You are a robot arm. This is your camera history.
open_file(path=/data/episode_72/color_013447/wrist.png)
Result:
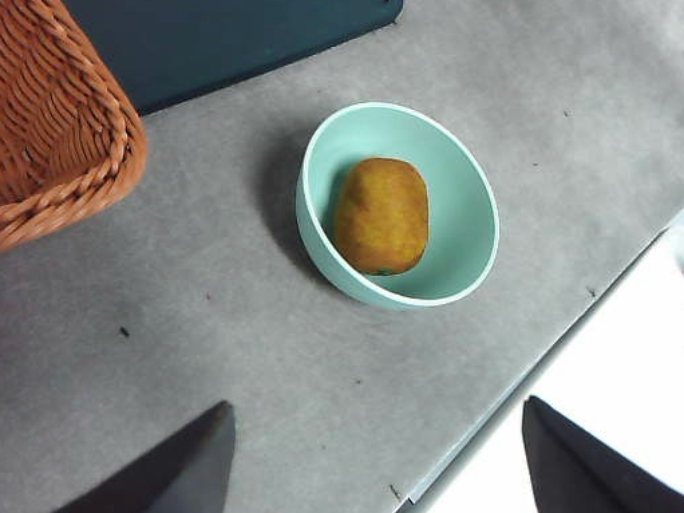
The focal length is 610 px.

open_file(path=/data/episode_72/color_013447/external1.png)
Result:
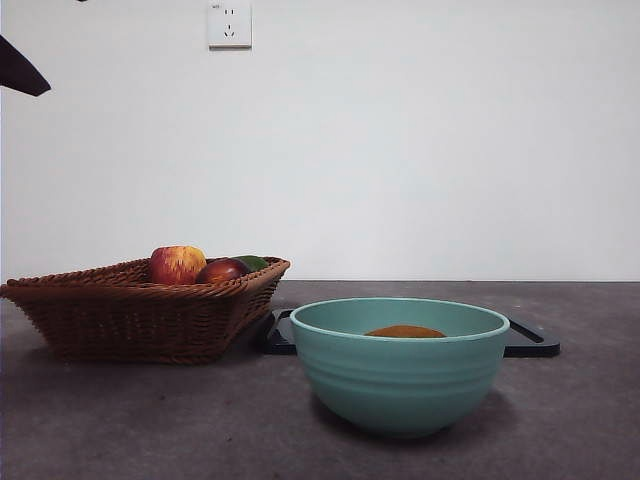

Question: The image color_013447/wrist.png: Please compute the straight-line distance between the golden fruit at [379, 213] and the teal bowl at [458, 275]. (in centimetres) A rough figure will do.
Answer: ~6 centimetres

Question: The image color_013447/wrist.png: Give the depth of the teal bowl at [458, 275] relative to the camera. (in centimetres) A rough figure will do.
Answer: ~34 centimetres

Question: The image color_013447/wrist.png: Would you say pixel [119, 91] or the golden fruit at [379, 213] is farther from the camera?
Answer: the golden fruit at [379, 213]

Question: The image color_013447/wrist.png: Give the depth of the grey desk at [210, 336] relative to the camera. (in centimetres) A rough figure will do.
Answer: ~31 centimetres

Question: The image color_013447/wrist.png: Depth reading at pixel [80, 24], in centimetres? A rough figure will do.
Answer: ~34 centimetres

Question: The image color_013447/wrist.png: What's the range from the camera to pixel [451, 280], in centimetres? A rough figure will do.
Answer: ~34 centimetres

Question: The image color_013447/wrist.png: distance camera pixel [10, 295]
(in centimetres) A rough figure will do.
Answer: ~28 centimetres

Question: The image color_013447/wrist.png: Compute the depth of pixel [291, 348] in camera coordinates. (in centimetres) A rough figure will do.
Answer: ~32 centimetres

